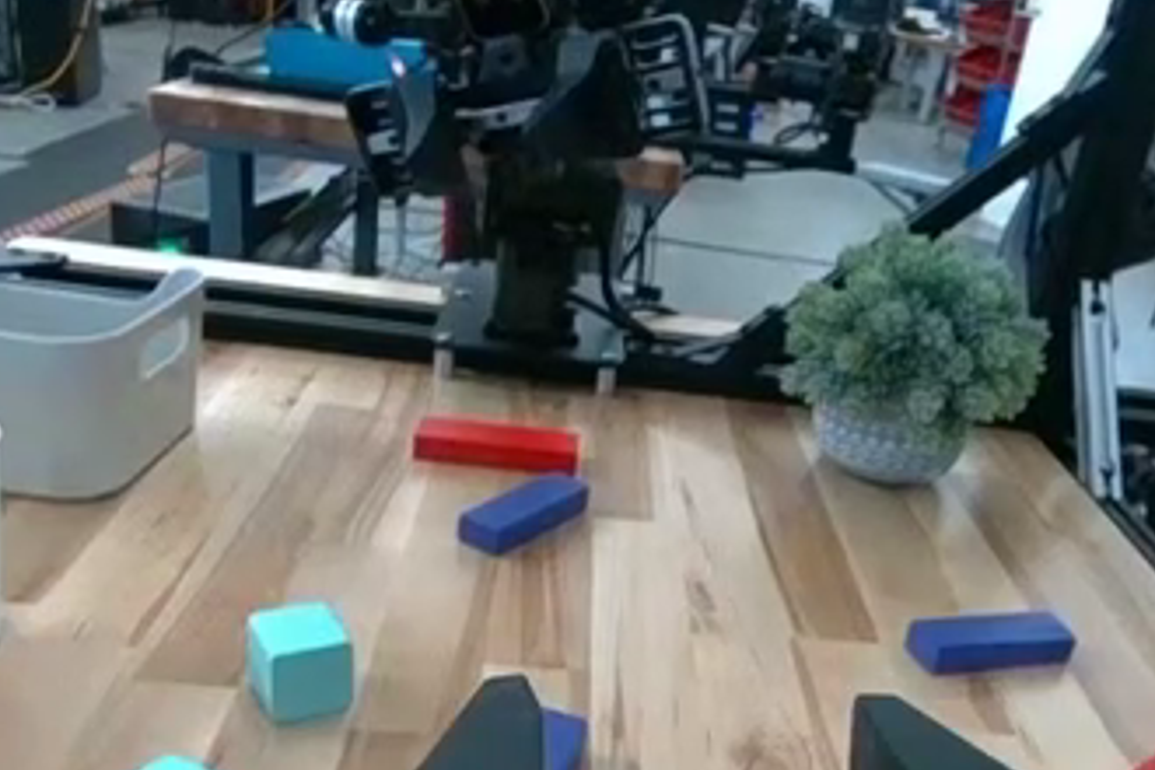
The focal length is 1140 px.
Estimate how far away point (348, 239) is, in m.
2.446
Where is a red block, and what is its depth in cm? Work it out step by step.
Position in the image: (481, 442)
Edge pixels: (414, 435), (578, 453)
Size in pixels = √((578 - 414)² + (453 - 435)²) = 165 px
Real size ≈ 9.0 cm
Distance = focal length · real size / size in pixels = 1140 · 9.0 / 165 = 62.2 cm
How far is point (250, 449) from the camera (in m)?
0.609
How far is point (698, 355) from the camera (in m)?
0.781
